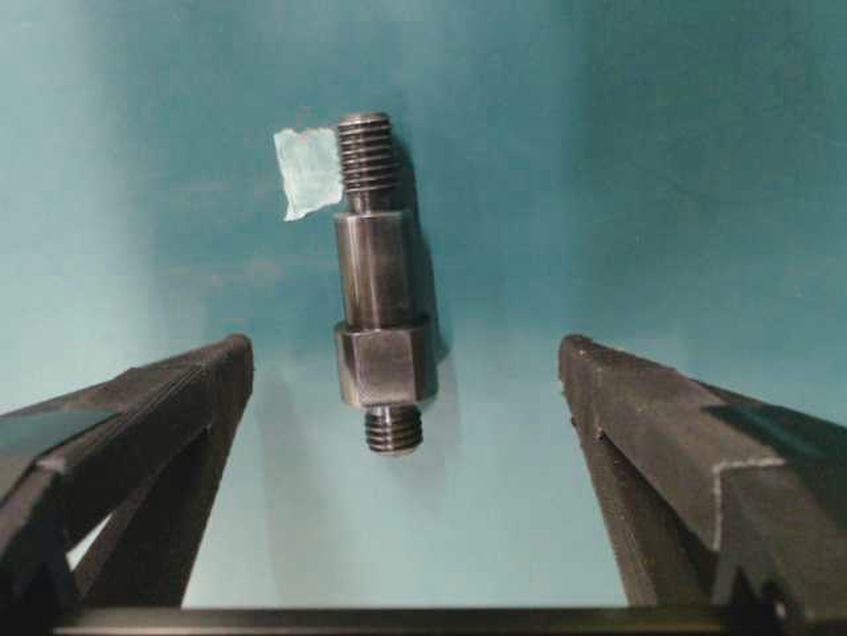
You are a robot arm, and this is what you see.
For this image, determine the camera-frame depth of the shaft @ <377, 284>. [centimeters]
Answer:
Estimated at 16.6 cm.
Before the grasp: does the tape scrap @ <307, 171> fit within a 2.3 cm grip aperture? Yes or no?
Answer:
Yes.
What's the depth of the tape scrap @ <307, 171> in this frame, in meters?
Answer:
The tape scrap @ <307, 171> sits about 0.173 m away.
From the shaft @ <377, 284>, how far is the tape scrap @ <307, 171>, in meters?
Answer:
That's roughly 0.028 m.
